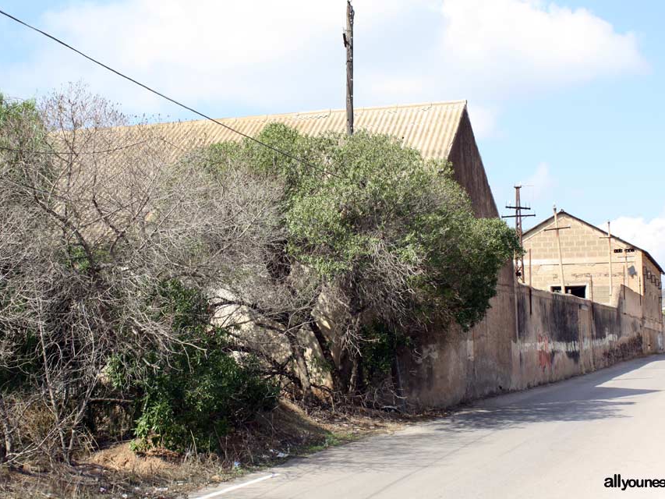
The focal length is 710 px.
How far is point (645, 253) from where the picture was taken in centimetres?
5540

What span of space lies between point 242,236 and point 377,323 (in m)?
4.90

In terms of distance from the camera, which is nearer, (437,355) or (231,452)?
(231,452)

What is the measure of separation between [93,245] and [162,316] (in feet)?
4.82

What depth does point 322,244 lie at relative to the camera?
12829 millimetres

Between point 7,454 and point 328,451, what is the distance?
489cm

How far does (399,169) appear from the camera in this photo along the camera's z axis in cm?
1324

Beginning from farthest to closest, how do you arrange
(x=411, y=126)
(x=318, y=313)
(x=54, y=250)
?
(x=411, y=126) > (x=318, y=313) > (x=54, y=250)

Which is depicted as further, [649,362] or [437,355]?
[649,362]

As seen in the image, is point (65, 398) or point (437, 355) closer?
point (65, 398)

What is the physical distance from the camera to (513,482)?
8775 mm

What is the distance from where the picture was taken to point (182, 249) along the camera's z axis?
1061 centimetres

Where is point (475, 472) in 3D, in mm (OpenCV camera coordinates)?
(1880, 2933, 9401)

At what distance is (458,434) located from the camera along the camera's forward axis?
518 inches

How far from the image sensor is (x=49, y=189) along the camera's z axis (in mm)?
10097

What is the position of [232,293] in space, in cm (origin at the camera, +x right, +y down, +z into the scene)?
(-175, 77, 1255)

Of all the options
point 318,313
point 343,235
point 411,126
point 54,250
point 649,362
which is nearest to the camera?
point 54,250

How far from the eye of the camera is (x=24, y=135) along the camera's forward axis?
1097 centimetres

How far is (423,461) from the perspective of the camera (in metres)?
10.3

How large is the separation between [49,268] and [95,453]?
260 cm

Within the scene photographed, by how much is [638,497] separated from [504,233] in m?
8.30

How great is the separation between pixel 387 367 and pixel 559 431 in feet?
13.2

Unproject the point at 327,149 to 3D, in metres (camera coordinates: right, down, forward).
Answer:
(-0.11, -2.04, 14.54)
